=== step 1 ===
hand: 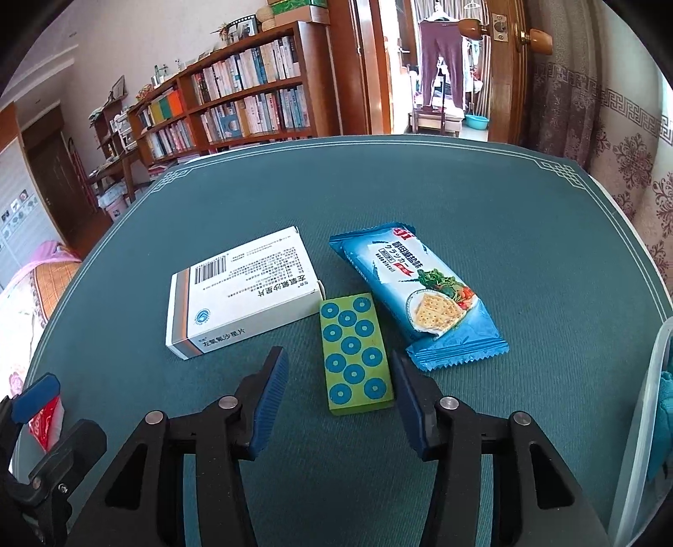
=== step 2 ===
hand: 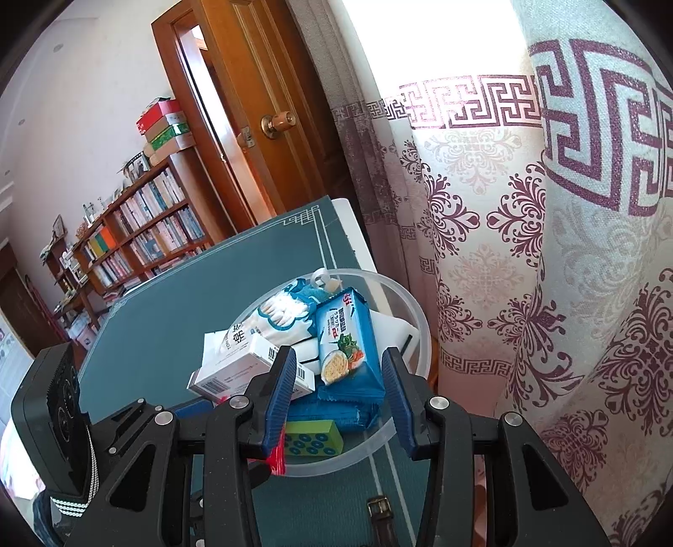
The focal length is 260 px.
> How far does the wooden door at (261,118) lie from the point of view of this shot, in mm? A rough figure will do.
Depth: 547 mm.
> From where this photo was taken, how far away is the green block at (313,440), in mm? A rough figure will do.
The depth is 168 mm.
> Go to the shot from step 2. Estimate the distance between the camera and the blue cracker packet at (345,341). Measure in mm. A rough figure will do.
Looks like 197 mm.
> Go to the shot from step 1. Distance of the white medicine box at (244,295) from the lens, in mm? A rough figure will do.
I'd say 143 mm.
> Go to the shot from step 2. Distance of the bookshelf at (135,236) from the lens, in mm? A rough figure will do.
Somewhere near 1345 mm.
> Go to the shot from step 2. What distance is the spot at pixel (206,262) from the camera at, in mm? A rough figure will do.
550 mm, roughly.
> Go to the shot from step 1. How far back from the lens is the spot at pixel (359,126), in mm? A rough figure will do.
That's 1077 mm.
